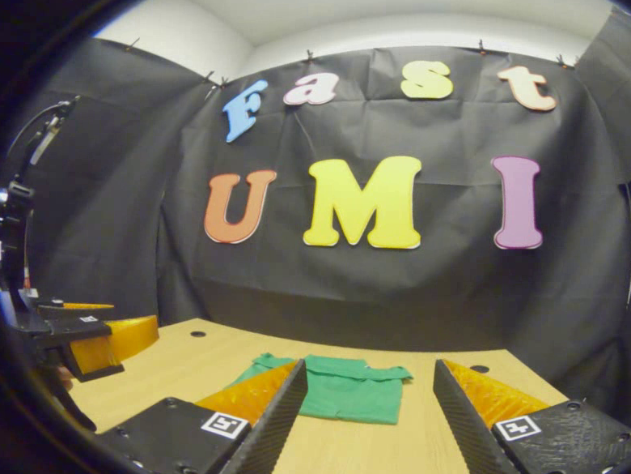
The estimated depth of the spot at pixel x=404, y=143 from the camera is 75.0 centimetres.
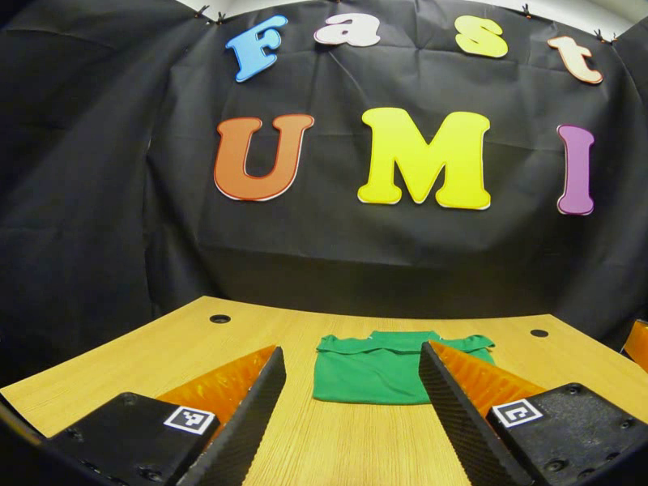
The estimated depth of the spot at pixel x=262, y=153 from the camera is 66.8 centimetres.
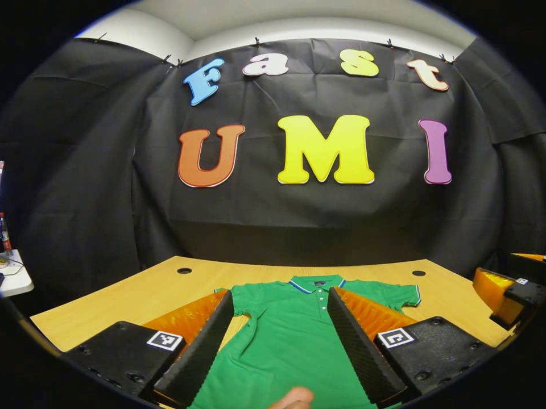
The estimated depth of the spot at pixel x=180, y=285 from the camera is 44.5 centimetres.
